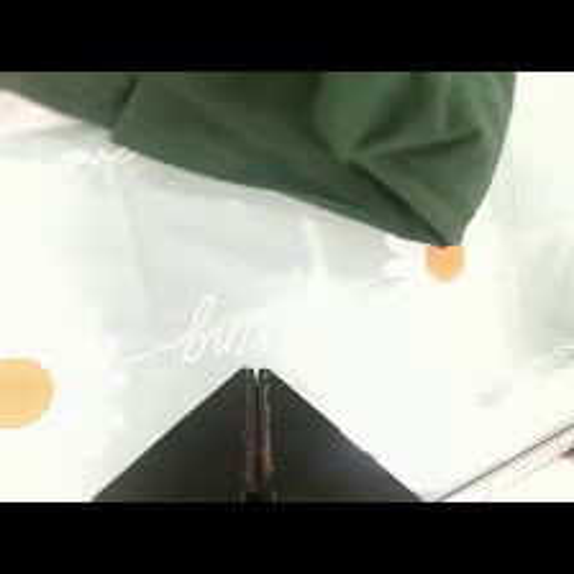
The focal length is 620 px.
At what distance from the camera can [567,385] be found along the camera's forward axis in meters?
0.563

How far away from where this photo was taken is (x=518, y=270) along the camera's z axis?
1.697 ft

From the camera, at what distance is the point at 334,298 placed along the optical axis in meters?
0.425

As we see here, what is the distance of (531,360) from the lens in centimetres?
53.5

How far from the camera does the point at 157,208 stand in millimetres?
357

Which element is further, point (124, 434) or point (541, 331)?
point (541, 331)

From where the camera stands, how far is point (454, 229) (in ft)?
1.525

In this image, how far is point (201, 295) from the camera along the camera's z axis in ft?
1.232

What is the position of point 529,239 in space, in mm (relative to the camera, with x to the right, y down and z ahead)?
(222, -49, 520)

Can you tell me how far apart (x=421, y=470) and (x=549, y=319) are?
185 millimetres

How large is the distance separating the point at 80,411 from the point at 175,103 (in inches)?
7.20

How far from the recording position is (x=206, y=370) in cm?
38.2

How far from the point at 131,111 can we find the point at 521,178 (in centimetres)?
33.0

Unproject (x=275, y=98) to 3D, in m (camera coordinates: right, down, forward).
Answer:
(0.005, -0.123, 0.380)

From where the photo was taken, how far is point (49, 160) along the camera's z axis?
32.6 centimetres

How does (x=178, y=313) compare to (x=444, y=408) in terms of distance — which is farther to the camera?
(x=444, y=408)

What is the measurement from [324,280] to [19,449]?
21.5 cm

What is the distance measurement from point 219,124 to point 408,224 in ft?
0.524

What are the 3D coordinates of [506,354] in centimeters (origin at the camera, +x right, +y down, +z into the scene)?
(20.1, 4.9, 51.8)

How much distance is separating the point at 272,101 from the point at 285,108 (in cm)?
1.0

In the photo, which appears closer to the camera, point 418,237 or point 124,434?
point 124,434
